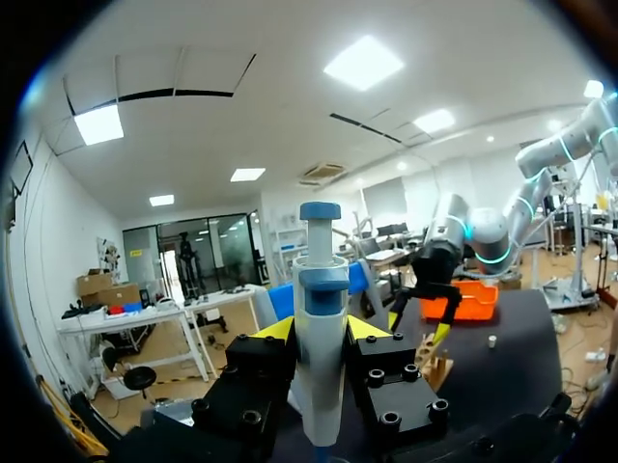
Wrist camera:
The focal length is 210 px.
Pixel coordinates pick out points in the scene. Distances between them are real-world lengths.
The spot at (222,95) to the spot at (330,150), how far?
2.32 m
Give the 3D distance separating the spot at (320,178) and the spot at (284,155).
1.90 m
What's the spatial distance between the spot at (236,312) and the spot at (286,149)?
3.14 m
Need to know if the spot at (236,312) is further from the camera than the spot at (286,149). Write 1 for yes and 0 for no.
1
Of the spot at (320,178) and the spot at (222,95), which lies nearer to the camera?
The spot at (222,95)
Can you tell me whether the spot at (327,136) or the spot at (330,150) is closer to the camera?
The spot at (327,136)
